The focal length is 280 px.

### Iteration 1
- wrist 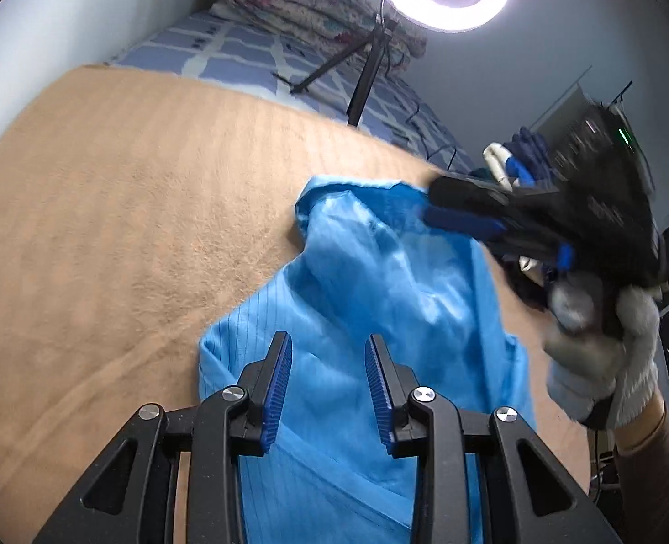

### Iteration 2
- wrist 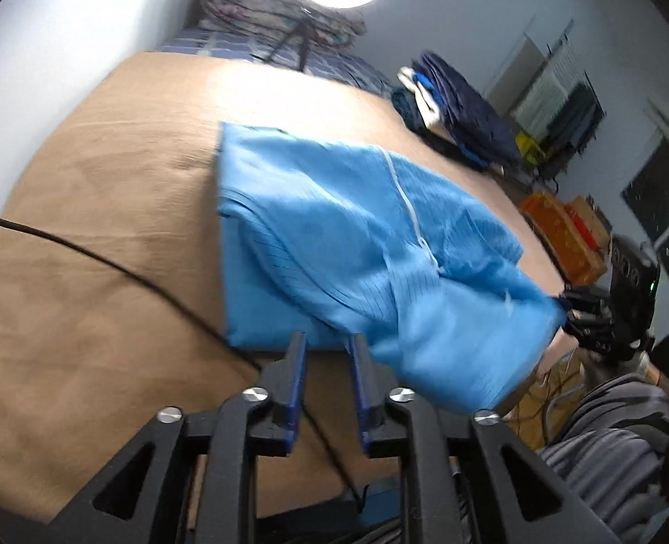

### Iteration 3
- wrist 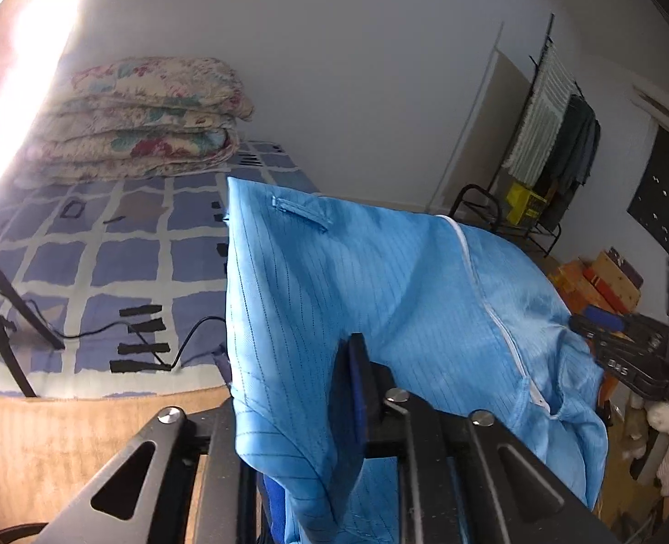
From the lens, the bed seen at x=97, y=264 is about 33.4cm away.
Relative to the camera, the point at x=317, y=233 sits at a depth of 14.8cm.
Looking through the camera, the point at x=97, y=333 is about 25.8cm away.
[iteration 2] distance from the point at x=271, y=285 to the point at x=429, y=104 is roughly 62.6cm
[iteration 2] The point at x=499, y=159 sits 57.8cm from the camera.
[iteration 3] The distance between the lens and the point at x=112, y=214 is 43.1cm.
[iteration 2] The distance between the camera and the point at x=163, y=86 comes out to 31.0cm.
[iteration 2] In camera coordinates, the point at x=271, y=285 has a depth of 17.0cm.
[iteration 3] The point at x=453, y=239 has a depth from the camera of 20.9cm.
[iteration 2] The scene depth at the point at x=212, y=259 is 19.8cm.
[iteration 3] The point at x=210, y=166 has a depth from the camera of 68.8cm.
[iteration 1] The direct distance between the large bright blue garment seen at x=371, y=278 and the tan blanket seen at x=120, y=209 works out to 16.9cm.
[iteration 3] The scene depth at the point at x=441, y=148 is 156.3cm.
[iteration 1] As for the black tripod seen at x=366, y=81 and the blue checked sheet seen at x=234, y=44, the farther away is the blue checked sheet.
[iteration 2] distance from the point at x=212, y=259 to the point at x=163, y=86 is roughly 35.0cm
